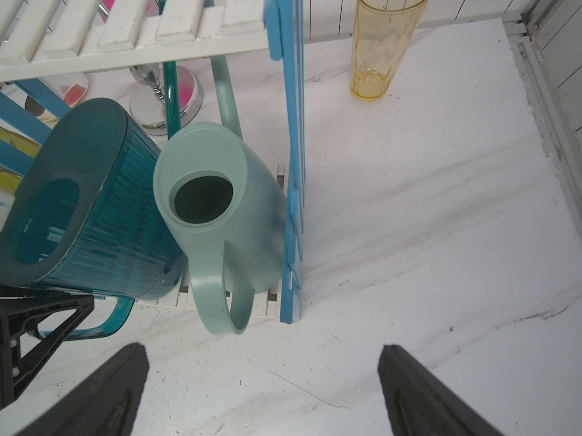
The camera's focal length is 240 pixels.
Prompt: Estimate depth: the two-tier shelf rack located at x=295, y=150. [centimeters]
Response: ~17.9 centimeters

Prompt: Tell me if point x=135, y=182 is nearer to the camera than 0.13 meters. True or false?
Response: false

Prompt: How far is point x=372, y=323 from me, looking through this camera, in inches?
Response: ~12.5 inches

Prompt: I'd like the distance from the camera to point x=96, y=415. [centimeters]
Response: ~6.2 centimeters

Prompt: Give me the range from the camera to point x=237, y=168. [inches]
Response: ~7.3 inches

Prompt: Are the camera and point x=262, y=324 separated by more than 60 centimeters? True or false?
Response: false

